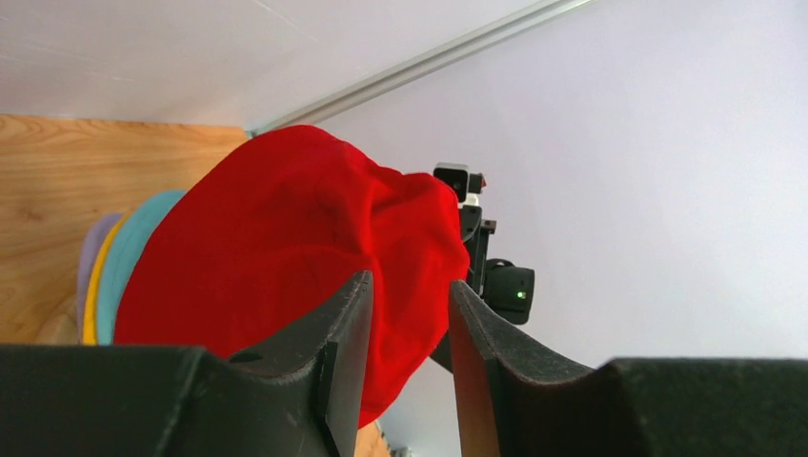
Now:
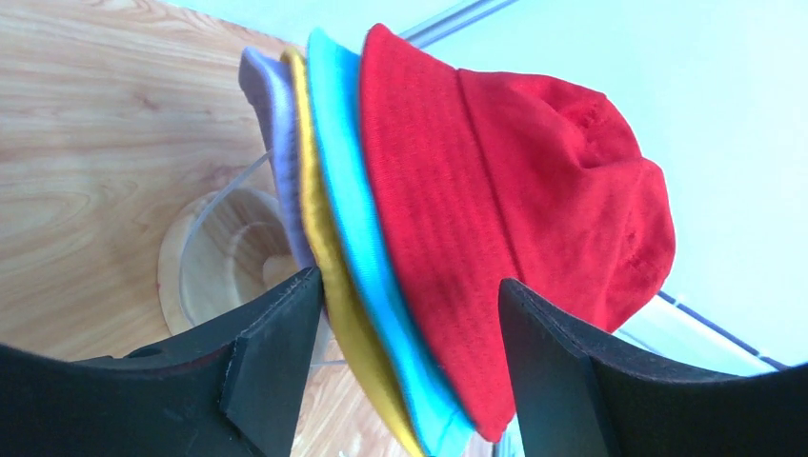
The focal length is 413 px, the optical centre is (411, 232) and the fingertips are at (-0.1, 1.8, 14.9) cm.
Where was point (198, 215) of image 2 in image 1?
[70, 315]
